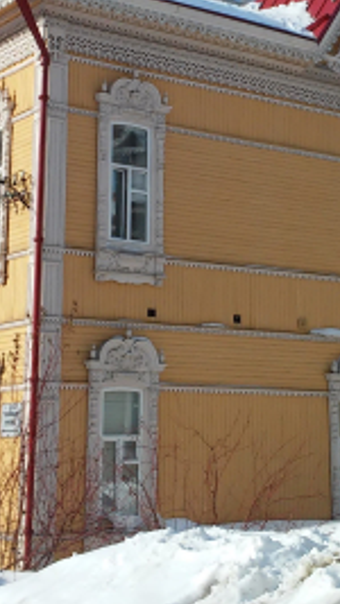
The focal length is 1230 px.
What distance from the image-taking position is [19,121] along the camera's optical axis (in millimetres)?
17317

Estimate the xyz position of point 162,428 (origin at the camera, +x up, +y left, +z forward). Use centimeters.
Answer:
(-174, 11, 1740)

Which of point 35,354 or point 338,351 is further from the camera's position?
point 338,351

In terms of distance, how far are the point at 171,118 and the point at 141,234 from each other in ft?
5.98

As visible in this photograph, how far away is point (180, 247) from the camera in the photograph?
17868mm

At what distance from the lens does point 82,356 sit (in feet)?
55.0

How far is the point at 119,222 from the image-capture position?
17.4 metres

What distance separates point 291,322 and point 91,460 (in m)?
4.17

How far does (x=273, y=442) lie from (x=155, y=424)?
2220 millimetres

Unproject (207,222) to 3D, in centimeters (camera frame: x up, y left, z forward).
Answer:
(117, -55, 1826)

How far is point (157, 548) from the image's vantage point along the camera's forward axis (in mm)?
8686

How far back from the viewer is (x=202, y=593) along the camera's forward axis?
7557 mm

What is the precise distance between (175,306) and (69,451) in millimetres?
2636

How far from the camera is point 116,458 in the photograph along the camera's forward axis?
17.0 metres

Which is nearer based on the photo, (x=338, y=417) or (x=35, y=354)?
(x=35, y=354)

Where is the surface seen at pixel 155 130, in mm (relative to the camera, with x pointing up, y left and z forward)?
(2489, 217, 17752)

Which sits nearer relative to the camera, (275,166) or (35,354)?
(35,354)

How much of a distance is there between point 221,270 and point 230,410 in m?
2.04

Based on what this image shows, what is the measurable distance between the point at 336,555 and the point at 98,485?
951 cm

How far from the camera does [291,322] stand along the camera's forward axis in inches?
752

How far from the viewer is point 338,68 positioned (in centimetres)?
2000
